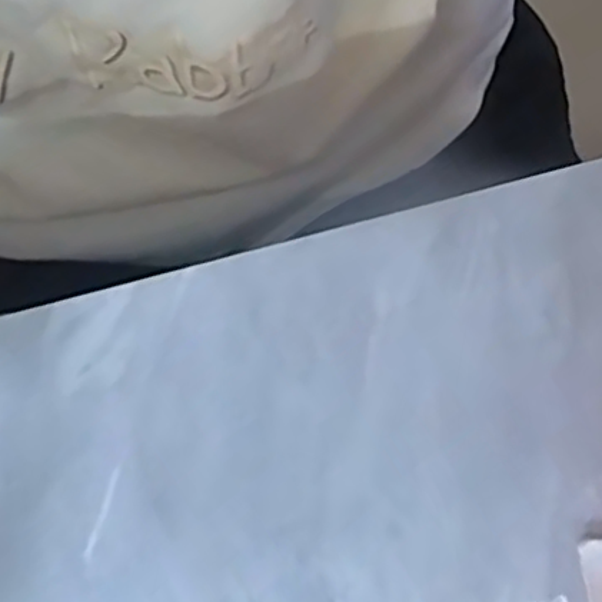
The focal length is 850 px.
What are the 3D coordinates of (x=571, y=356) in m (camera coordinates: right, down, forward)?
(0.063, 0.013, 0.192)

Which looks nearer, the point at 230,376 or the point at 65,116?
the point at 230,376

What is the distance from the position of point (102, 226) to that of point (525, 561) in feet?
0.781

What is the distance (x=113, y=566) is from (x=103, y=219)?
0.631 feet

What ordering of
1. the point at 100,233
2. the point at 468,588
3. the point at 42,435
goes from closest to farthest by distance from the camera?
the point at 468,588 → the point at 42,435 → the point at 100,233

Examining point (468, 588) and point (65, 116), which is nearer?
point (468, 588)

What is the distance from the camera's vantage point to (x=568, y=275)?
0.196 m

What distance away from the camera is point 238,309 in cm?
20.5

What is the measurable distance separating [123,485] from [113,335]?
3.4 centimetres

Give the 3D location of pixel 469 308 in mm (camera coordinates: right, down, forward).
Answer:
(40, 2, 197)

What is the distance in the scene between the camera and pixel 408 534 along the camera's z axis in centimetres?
19.0

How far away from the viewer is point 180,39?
0.259 metres

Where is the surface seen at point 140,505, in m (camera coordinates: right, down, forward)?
(-0.034, 0.044, 0.201)

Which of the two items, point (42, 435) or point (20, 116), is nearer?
point (42, 435)

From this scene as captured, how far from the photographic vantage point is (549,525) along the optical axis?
186 mm

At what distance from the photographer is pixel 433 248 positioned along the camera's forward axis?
20.1 centimetres

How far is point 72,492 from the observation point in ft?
0.668

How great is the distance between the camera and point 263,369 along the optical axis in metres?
0.201

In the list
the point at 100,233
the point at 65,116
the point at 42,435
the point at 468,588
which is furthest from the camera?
the point at 100,233

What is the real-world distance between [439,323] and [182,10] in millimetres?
118

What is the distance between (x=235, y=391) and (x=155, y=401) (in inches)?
0.72

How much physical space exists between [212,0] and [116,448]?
0.120 metres

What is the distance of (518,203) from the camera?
0.656 ft
